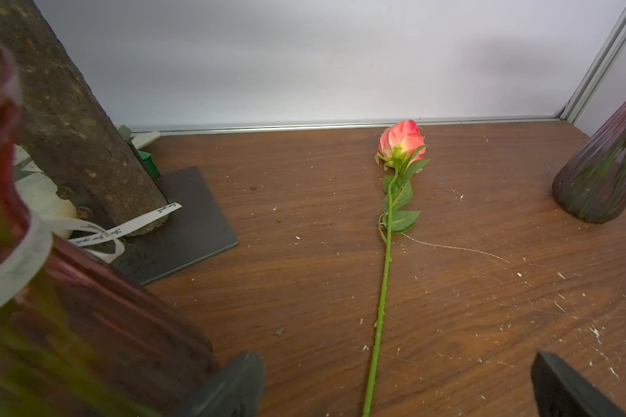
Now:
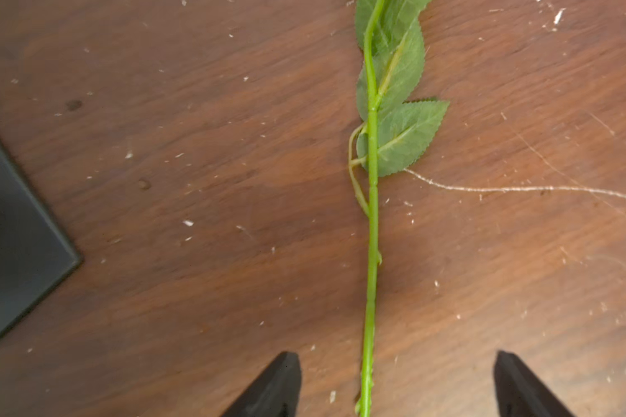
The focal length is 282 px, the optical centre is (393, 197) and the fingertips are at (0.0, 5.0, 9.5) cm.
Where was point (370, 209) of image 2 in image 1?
[387, 241]
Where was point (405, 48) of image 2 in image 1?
[404, 190]
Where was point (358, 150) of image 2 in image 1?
[383, 220]
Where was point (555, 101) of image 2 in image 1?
[463, 221]
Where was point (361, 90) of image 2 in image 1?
[385, 202]
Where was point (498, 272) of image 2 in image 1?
[444, 277]
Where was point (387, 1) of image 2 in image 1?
[397, 178]
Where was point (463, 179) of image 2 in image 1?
[427, 240]
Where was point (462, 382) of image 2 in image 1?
[429, 322]
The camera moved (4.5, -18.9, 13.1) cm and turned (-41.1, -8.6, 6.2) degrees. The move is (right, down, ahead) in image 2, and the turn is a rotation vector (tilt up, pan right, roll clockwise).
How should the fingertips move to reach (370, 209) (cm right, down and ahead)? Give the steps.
Match in image 1: (387, 241)
Lens distortion: small
Without the rotation = (387, 241) rotated by (41.1, 8.6, -6.2) degrees = (427, 16)
Parallax in y = 16 − 209 = -193 px
Pixels from centre = 16 − 197 = -181 px
Depth = (focal length × move down − pixels from centre × move ahead) ÷ parallax = (282 × (-18.9) − (-181) × 13.1) ÷ (-193) = (-5329.8 − (-2371.1)) ÷ (-193) = -2958.7 ÷ (-193) = 15.3 cm
Right of the camera = (x − centre x) × depth ÷ focal length = (370 − 393) × 15.3 ÷ 282 = -1.2 cm
Down from the camera = (y − centre y) × depth ÷ focal length = (209 − 197) × 15.3 ÷ 282 = 0.7 cm
Offset = (right, down, depth) − fingertips = (-1.2, 0.7, 15.3) − (0.0, 5.0, 9.5) = (-1.2, -4.3, 5.8) cm
Between the fingers? no
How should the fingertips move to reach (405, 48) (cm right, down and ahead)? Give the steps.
Match in image 1: (404, 190)
Lens distortion: small
Without the rotation = (404, 190) rotated by (41.1, 8.6, -6.2) degrees = (446, -70)
Parallax in y = -70 − 48 = -118 px
Pixels from centre = -70 − 197 = -267 px
Depth = (focal length × move down − pixels from centre × move ahead) ÷ parallax = (282 × (-18.9) − (-267) × 13.1) ÷ (-118) = (-5329.8 − (-3497.7)) ÷ (-118) = -1832.1 ÷ (-118) = 15.5 cm
Right of the camera ≈ 0.7 cm
Down from the camera ≈ -7.7 cm
Offset = (right, down, depth) − fingertips = (0.7, -7.7, 15.5) − (0.0, 5.0, 9.5) = (0.7, -12.7, 6.0) cm
Between the fingers? no
